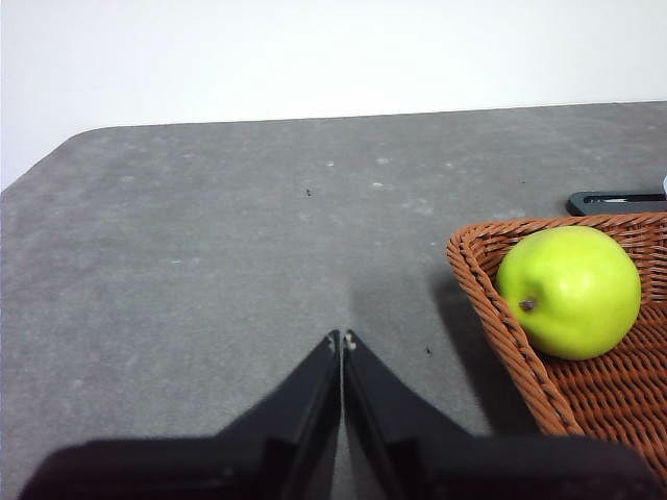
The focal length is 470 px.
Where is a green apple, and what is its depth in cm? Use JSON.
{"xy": [569, 291], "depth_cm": 24.0}
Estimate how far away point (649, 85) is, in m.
0.800
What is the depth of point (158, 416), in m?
0.266
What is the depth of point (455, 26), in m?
0.722
